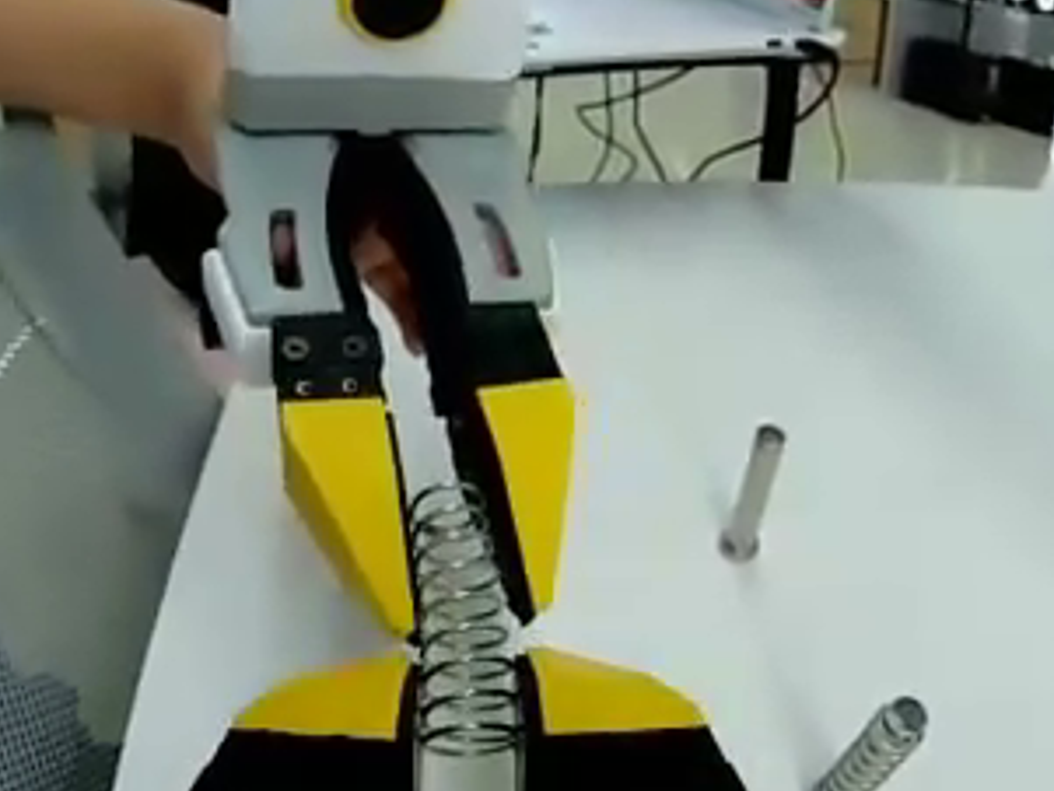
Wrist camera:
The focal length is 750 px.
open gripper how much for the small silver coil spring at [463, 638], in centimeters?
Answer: I'd say 1.7 centimeters.
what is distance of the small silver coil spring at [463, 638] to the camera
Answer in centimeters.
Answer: 12.6 centimeters from the camera.
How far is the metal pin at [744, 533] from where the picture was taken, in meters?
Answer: Approximately 0.263 meters.
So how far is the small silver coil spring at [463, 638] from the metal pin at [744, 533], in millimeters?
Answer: Around 178 millimeters.
